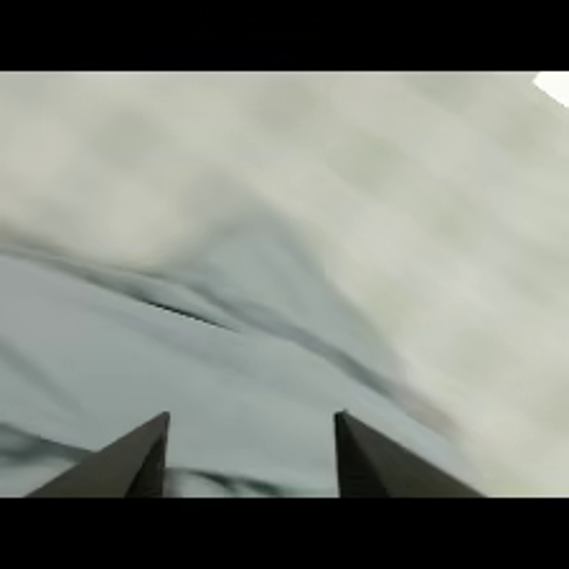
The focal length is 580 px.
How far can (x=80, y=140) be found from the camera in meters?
0.40

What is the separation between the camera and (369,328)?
0.42 m

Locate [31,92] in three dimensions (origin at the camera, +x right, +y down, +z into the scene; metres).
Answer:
(-0.147, -0.153, 0.399)

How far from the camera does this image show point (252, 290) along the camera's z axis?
0.41 m

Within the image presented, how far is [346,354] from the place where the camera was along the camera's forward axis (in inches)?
16.36

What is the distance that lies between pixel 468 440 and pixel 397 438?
2.13 inches

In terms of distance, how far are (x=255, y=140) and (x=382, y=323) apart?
15.7cm

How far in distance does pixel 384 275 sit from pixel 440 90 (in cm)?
13.6

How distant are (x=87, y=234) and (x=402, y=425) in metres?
0.26

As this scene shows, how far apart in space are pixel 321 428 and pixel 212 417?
0.08 metres

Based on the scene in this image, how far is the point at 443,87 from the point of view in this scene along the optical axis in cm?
41.2

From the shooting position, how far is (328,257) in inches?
16.18

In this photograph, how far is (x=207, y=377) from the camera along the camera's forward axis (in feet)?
1.31

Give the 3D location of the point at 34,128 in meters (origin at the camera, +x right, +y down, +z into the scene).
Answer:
(-0.146, -0.129, 0.400)

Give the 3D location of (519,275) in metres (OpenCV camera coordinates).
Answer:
(0.197, -0.029, 0.422)

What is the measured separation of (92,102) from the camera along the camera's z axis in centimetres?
39.7

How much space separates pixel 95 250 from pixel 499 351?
298 mm

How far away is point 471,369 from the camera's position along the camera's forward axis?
42.3 centimetres
